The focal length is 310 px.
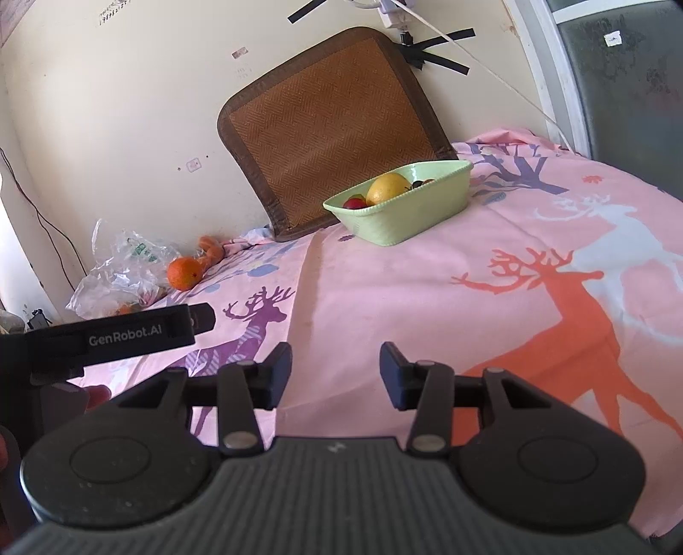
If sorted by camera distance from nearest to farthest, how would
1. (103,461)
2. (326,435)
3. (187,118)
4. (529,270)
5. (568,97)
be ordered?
1. (103,461)
2. (326,435)
3. (529,270)
4. (568,97)
5. (187,118)

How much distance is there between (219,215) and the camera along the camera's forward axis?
0.67 meters

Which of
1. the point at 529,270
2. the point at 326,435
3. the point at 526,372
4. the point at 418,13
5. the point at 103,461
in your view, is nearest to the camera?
the point at 103,461

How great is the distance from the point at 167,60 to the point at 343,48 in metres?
0.38

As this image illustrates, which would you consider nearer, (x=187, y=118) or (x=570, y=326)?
(x=570, y=326)

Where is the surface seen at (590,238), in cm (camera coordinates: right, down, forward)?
(22.1, -3.0, 20.6)

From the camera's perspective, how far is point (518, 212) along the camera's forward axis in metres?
0.30

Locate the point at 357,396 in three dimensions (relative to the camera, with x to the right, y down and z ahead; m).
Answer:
(0.015, 0.077, 0.189)

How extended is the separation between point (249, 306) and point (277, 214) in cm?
32.1

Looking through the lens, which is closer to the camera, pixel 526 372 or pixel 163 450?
pixel 163 450

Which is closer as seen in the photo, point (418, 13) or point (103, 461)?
point (103, 461)

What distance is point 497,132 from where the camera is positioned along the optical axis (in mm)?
516

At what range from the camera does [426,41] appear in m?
0.47

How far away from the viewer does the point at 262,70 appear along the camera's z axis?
522mm

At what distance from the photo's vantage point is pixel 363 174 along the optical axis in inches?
23.07

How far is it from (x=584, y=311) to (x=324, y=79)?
551 mm

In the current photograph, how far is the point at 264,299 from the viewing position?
369mm

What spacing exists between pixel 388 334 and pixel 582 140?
1.811 feet

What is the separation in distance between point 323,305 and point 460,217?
186 mm

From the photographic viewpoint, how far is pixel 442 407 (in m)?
0.07

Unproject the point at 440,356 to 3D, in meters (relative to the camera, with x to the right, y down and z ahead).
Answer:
(0.069, 0.053, 0.191)

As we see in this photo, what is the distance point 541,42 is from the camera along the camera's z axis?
0.40m

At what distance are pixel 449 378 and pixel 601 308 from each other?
156 millimetres
